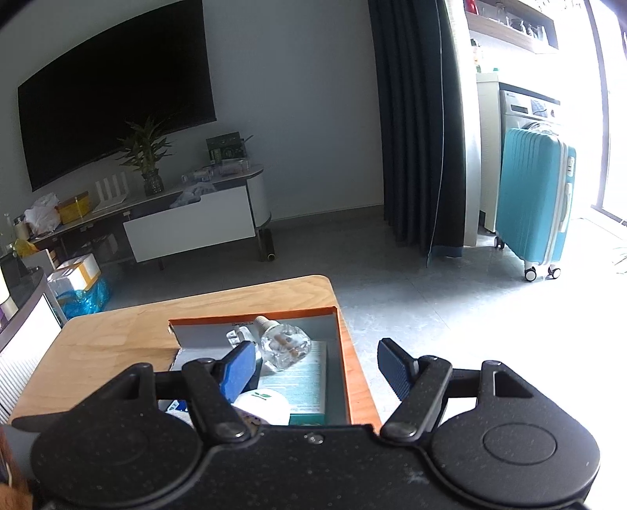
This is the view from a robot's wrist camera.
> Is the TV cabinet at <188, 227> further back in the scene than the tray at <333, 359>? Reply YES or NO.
YES
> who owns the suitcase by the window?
can't tell from the photo
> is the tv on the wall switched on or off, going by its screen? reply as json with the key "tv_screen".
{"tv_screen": "off"}
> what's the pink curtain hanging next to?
the curtain is actually dark, nearly black, and it hangs beside the pale wall to the right of the tv.
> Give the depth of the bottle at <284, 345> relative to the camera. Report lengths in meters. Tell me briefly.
Around 0.286 metres.
